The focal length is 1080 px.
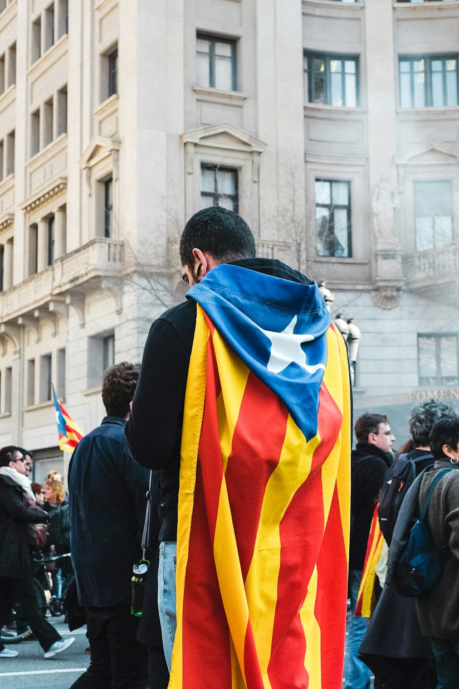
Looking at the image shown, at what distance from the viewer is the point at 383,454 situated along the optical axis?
7711 millimetres

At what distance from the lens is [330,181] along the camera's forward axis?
28.0 meters

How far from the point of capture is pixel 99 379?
27.2 meters

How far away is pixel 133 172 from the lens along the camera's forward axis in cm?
2570

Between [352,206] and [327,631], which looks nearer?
[327,631]

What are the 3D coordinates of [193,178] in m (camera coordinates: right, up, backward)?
(-0.89, 4.06, -26.31)

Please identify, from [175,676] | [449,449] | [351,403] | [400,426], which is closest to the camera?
[175,676]

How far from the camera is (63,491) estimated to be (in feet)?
45.9

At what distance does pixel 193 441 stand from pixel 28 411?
29120mm

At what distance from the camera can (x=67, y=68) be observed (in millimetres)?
29807

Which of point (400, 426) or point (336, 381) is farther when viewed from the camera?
point (400, 426)

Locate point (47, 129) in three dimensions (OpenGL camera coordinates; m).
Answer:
(-5.33, 6.29, -31.48)

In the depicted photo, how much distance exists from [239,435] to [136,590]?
143 cm

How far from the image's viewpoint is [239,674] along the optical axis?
9.30 ft

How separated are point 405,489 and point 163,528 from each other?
3.30 meters

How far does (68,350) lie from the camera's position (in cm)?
2889

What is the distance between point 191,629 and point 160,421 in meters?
0.56

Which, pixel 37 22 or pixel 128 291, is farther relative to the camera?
pixel 37 22

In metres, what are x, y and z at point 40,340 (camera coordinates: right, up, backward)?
(-5.39, 0.12, -30.81)

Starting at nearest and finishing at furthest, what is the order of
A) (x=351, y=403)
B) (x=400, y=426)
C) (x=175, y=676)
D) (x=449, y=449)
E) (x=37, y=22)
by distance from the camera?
1. (x=175, y=676)
2. (x=351, y=403)
3. (x=449, y=449)
4. (x=400, y=426)
5. (x=37, y=22)

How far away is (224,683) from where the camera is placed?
2.82 m

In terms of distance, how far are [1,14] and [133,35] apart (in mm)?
11481

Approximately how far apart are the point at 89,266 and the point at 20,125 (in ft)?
28.9
